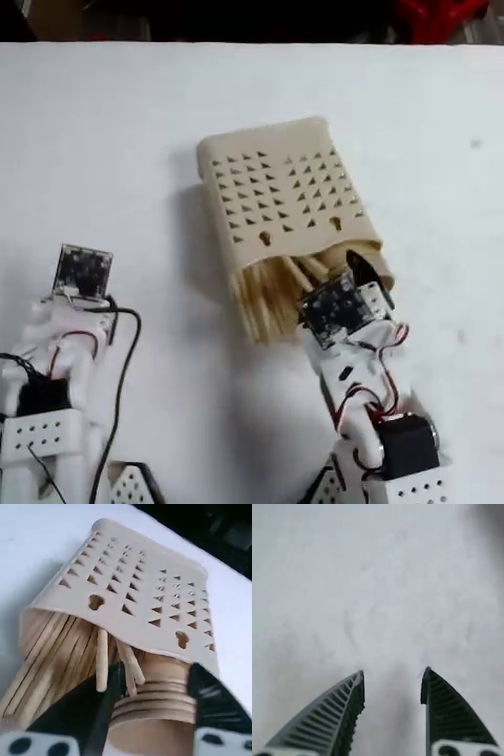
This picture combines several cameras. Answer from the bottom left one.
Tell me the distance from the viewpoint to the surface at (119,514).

Somewhere near 41.4 centimeters.

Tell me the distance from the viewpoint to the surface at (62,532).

Somewhere near 33.9 centimeters.

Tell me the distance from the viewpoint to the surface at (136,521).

Somewhere near 42.0 centimeters.

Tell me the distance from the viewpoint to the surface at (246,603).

Somewhere near 38.6 centimeters.

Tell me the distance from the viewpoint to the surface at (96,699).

Somewhere near 10.2 centimeters.

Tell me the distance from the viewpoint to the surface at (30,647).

Somewhere near 20.3 centimeters.

